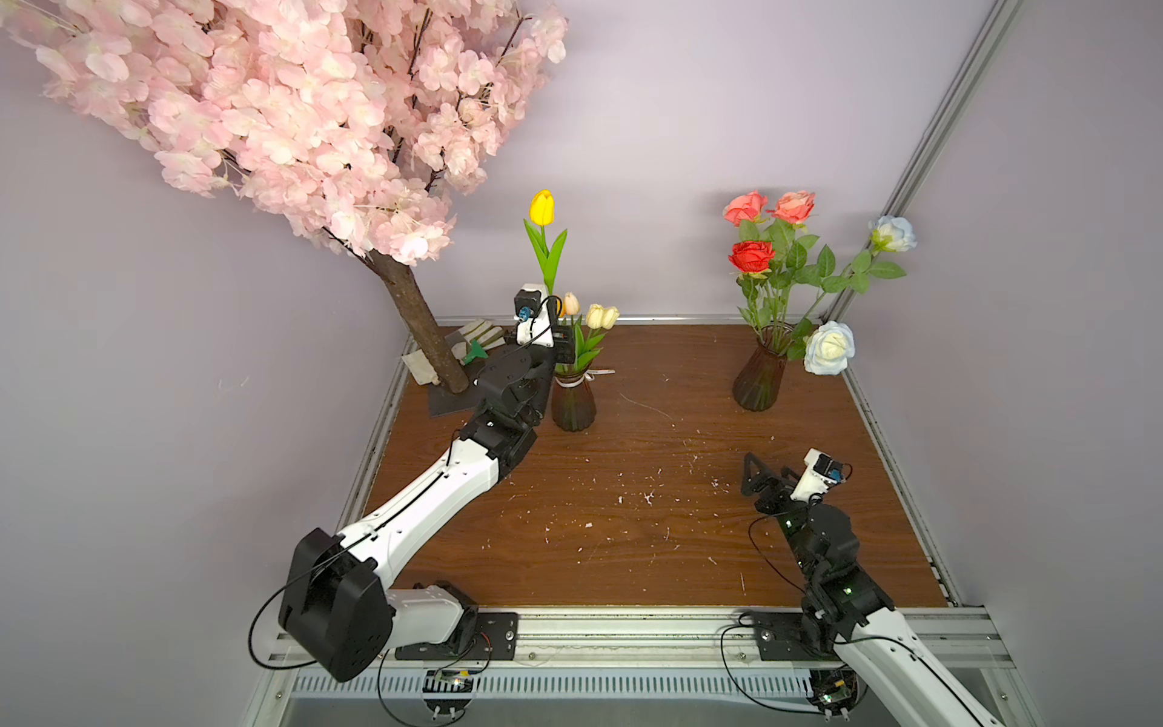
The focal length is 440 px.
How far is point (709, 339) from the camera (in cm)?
119.5
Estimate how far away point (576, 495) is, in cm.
91.3
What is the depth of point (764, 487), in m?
0.741
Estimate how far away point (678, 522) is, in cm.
87.7
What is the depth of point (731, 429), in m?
1.011
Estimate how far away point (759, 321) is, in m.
0.883
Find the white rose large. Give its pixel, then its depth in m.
(826, 352), 0.706 m
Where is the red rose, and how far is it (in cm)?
(752, 259), 79.2 cm
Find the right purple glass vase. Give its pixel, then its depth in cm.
(758, 381), 97.5 cm
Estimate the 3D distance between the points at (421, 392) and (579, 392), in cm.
43.3
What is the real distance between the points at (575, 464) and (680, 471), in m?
0.228
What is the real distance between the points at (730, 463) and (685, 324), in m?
0.424
